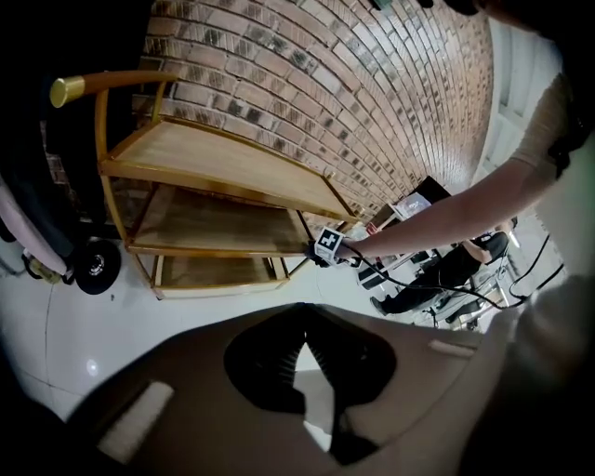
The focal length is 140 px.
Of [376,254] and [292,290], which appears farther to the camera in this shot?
[292,290]

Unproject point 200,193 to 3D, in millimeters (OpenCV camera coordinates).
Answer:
(-382, -161, 459)

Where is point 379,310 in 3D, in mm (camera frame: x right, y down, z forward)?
(858, 815, 1298)

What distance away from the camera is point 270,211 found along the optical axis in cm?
62.1

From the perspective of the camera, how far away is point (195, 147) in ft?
0.819

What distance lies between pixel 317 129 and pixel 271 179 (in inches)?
14.14

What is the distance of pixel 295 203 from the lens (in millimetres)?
317

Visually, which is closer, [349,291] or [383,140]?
[383,140]

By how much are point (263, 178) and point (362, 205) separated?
963 mm

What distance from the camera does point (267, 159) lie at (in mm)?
413

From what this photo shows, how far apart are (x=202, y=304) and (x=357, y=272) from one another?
150.7cm

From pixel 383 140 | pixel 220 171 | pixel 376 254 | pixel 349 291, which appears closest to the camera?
pixel 220 171

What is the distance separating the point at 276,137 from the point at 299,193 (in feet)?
0.961

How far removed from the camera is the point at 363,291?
1387 millimetres

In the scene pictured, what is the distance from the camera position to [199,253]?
1.047 ft

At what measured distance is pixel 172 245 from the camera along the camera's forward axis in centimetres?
28.9

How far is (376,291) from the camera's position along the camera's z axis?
4.975ft
